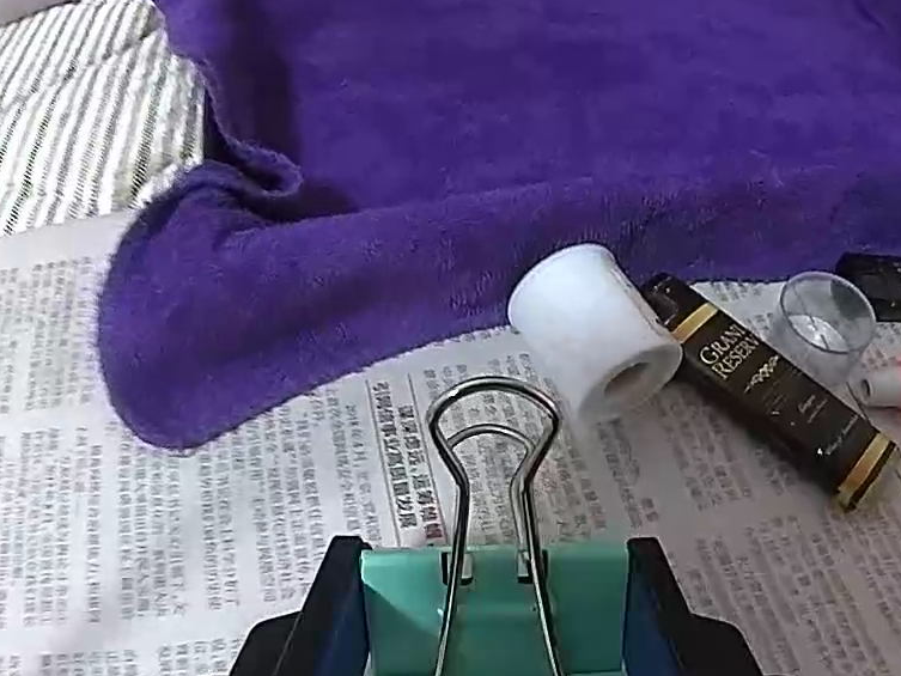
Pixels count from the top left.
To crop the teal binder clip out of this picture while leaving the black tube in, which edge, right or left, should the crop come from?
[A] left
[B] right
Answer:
A
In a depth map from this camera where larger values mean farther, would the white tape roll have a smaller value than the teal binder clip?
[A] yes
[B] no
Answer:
B
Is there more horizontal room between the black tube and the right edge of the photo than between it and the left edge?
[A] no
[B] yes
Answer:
A
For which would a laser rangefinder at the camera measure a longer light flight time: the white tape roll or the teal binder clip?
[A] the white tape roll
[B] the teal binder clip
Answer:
A
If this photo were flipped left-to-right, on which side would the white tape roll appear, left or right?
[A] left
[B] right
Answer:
A
